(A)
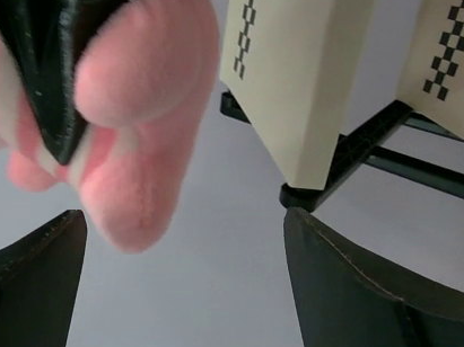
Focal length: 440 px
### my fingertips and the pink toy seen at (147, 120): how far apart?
38 millimeters

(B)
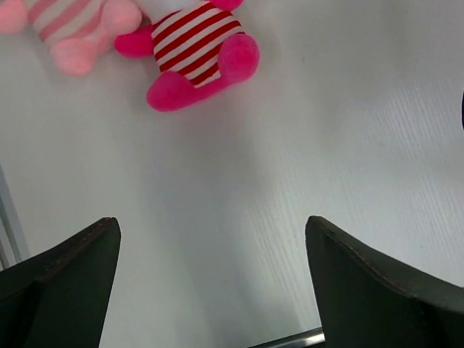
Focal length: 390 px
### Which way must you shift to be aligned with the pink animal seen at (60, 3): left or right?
left

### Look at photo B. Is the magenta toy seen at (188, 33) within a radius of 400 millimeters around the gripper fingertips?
yes

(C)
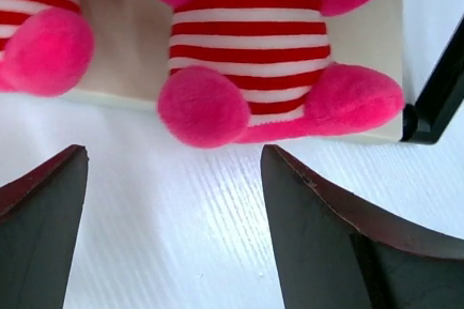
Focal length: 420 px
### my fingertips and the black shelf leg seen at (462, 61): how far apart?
203 millimeters

